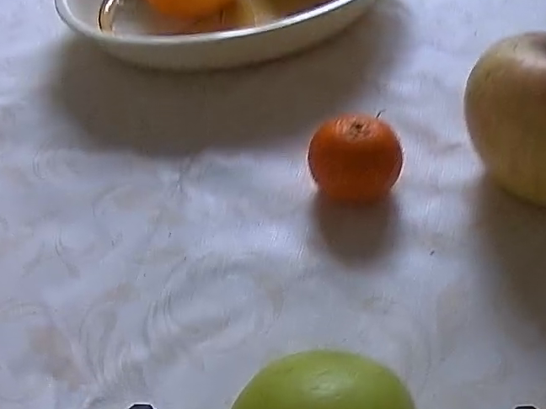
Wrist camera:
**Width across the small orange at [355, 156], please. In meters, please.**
Something like 0.03 metres.

